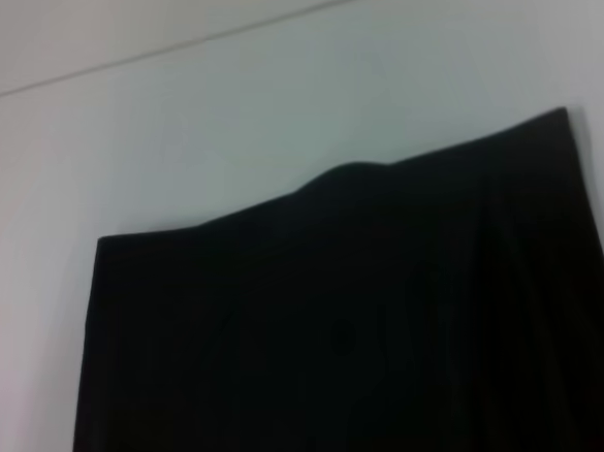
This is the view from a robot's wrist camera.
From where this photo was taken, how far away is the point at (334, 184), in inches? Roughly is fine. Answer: about 13 inches
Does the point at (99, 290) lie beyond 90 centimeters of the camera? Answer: no
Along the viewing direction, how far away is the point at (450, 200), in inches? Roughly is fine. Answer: about 11 inches
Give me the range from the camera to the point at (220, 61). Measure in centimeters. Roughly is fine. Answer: about 42 centimeters
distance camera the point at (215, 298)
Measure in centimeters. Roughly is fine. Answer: about 34 centimeters
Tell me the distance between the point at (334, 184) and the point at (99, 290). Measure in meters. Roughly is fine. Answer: about 0.18 meters
